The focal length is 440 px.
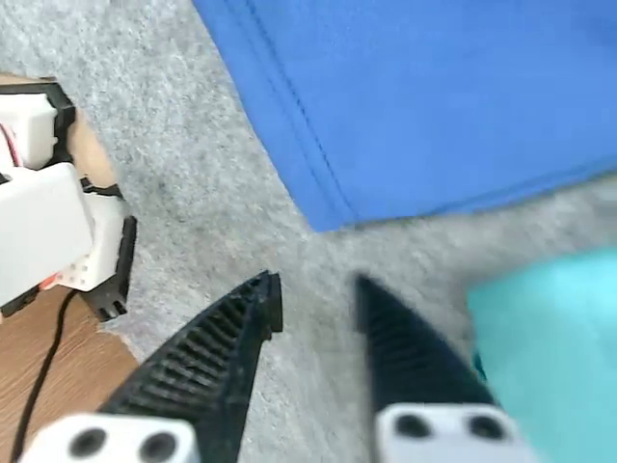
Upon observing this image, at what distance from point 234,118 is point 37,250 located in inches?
4.18

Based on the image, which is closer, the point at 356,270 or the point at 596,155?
the point at 596,155

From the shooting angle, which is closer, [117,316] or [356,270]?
[356,270]

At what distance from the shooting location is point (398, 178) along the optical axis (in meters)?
0.144

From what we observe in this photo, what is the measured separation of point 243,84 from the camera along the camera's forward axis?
6.04 inches

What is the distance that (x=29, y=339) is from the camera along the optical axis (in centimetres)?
34.2

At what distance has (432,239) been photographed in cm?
15.1

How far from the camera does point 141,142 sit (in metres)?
0.186

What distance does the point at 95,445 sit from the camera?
2.92 inches

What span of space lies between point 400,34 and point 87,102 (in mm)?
138

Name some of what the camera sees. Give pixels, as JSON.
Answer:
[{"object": "teal shirt", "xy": [549, 329]}]

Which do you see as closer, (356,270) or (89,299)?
(356,270)

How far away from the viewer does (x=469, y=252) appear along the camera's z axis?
5.79 inches

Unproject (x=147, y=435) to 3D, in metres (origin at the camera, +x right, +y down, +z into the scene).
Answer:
(-0.026, 0.035, 0.073)

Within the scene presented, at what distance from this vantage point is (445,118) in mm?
130

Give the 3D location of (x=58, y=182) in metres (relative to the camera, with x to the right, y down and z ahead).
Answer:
(-0.104, -0.019, 0.187)

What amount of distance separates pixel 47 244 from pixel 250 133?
0.106 meters
